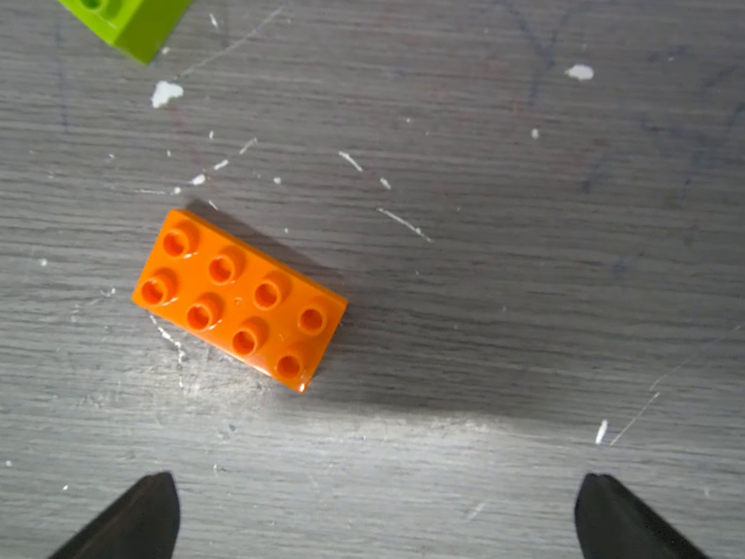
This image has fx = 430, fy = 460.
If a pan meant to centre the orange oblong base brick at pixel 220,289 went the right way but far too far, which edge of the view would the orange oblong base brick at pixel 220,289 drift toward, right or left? Right.
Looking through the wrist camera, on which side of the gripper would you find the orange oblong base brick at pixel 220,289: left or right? Left.
